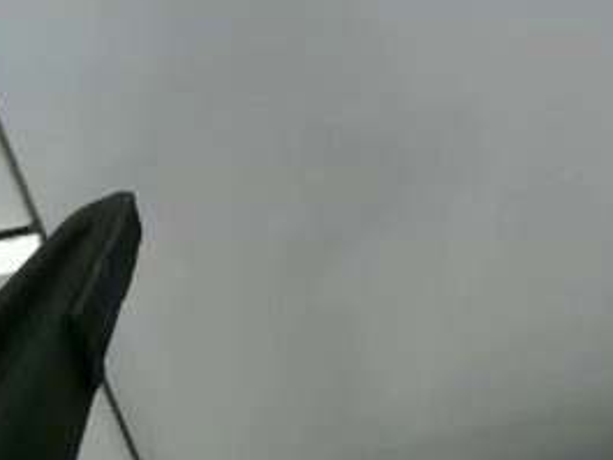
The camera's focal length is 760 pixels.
the spot at (126, 82) depth from viewpoint (cm) ... 23.0
depth of the spot at (202, 169) (cm) ... 25.8
real distance the spot at (213, 158) to the spot at (352, 40) (cm) ... 6.0
